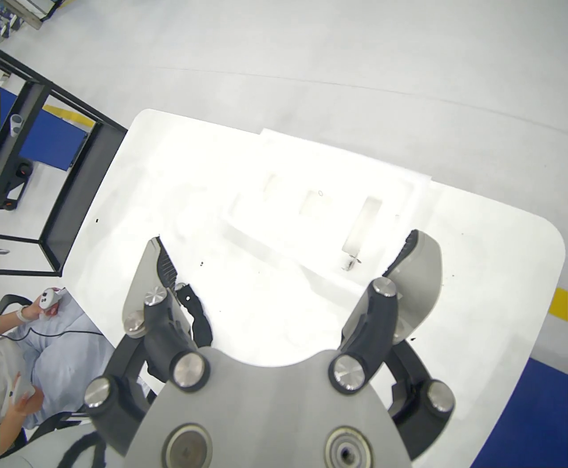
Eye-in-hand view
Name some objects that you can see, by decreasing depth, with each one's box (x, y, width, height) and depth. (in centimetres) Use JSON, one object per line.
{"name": "black metal shelf rack", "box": [0, 51, 127, 226], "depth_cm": 100.0}
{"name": "white foam tray", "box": [222, 129, 208, 166], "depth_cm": 34.0}
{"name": "small metal part", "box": [144, 286, 23, 20], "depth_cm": 8.7}
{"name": "small metal part", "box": [123, 311, 21, 25], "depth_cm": 8.1}
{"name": "small metal part", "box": [372, 277, 25, 20], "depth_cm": 7.8}
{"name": "small metal part", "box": [84, 377, 26, 32], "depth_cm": 6.3}
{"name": "small metal part", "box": [427, 381, 28, 32], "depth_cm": 6.1}
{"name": "small metal part", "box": [173, 352, 33, 36], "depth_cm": 5.6}
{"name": "small metal part", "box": [333, 355, 32, 36], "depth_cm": 5.6}

